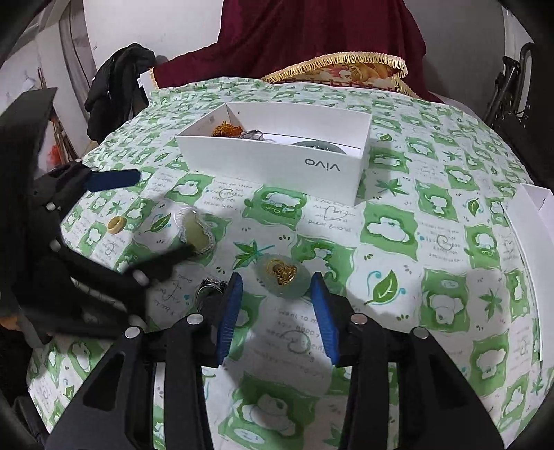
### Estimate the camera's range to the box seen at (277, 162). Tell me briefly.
Relative to the camera, the box seen at (277, 162) sits at a depth of 164 mm.

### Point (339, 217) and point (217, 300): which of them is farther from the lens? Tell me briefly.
Of point (339, 217) and point (217, 300), the more distant from the viewpoint is point (339, 217).

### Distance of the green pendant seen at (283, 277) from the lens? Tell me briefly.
The green pendant seen at (283, 277) has a depth from the camera of 130 mm.

